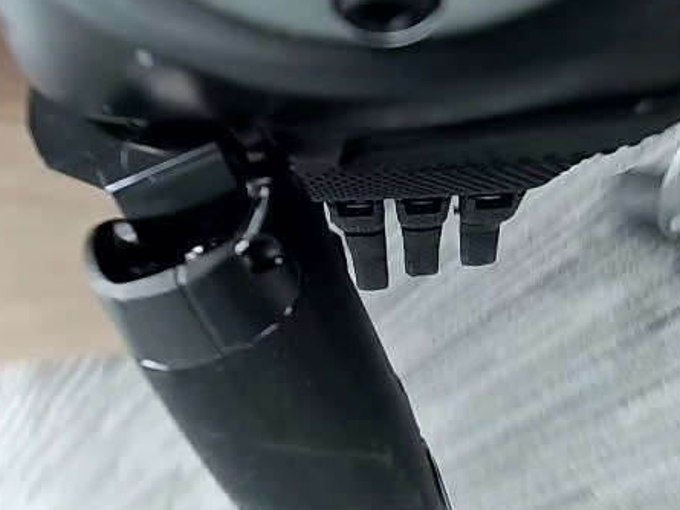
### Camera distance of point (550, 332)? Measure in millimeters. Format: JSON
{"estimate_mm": 592}

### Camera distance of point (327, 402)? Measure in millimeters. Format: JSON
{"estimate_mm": 73}

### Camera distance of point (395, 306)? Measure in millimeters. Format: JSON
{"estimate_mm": 740}

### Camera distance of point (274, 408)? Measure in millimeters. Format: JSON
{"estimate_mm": 70}

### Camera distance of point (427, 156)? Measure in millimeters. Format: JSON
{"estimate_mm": 68}

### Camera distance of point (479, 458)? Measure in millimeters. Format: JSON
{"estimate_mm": 656}

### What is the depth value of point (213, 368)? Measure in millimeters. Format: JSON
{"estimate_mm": 67}

